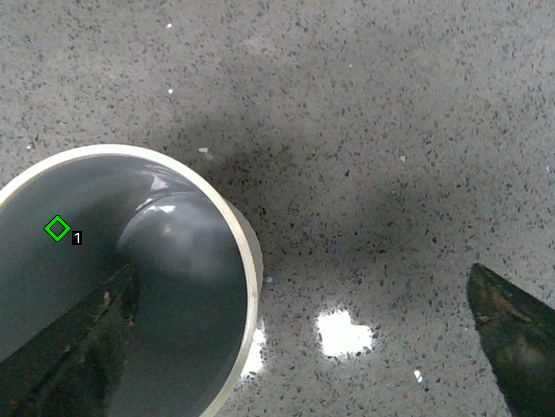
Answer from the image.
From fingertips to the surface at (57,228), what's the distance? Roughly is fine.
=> about 85 millimetres
